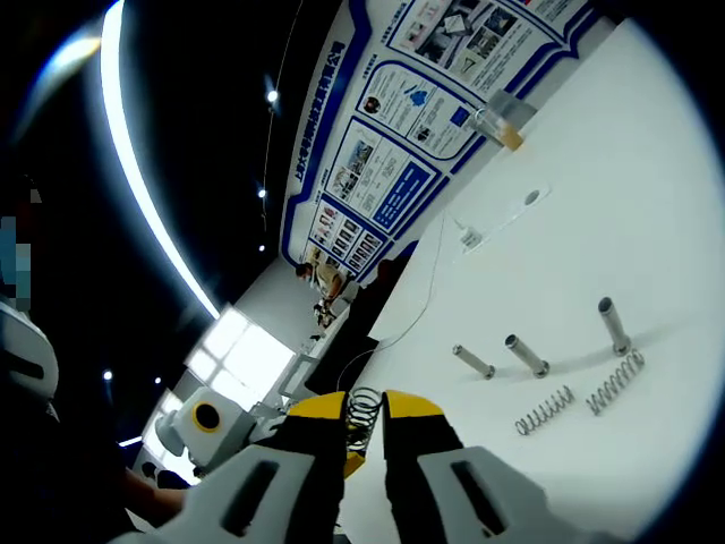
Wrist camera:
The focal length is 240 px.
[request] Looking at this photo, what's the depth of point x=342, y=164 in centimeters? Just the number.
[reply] 254
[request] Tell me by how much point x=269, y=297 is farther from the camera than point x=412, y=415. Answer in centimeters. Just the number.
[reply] 464
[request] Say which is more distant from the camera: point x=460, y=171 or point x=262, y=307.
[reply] point x=262, y=307
